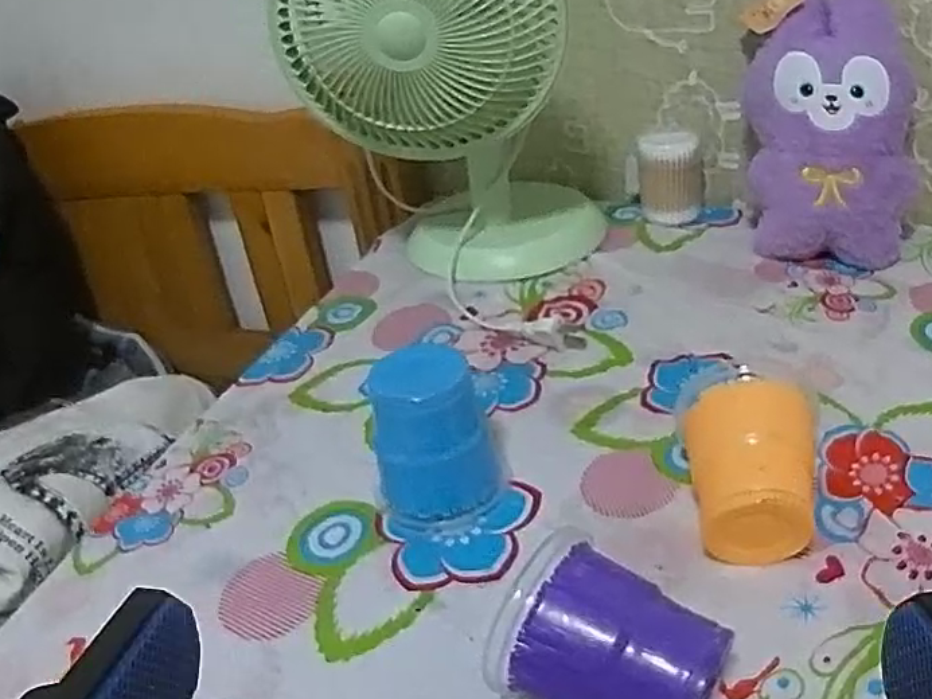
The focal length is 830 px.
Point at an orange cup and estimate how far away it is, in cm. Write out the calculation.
Position in the image: (749, 428)
Endpoints: (747, 370), (747, 563)
Size in pixels = 563 - 370 = 193 px
Real size ≈ 9.4 cm
Distance = focal length × real size / size in pixels = 830 × 9.4 / 193 = 40.4 cm
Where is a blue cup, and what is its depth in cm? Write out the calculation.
Position in the image: (436, 452)
Endpoints: (405, 347), (451, 519)
Size in pixels = √((451 - 405)² + (519 - 347)²) = 178 px
Real size ≈ 9.3 cm
Distance = focal length × real size / size in pixels = 830 × 9.3 / 178 = 43.4 cm
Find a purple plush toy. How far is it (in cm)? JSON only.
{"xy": [831, 88], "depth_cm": 58.7}
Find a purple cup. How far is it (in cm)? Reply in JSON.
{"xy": [585, 633], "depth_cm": 29.4}
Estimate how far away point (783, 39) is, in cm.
60.7
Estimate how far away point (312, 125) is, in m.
0.798
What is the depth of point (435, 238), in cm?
70.5
